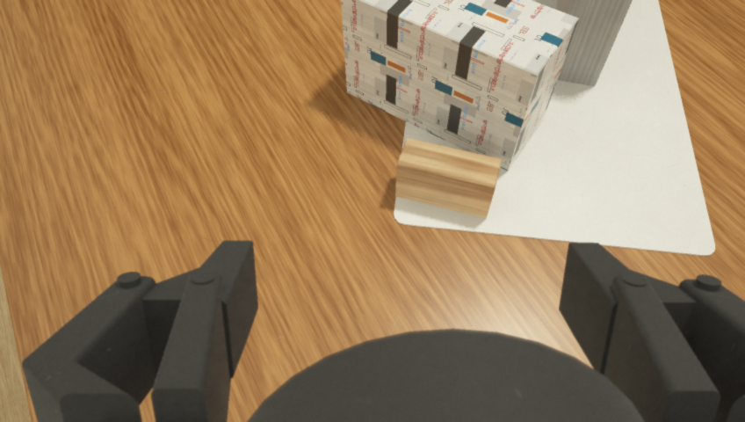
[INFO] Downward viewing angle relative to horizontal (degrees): 57
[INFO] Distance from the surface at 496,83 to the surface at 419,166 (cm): 6.7
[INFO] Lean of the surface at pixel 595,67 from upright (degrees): 0
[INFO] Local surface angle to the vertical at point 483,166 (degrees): 90
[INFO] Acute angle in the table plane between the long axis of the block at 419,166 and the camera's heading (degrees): 72
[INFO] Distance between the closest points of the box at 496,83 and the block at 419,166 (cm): 2.0
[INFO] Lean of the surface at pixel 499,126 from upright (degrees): 0
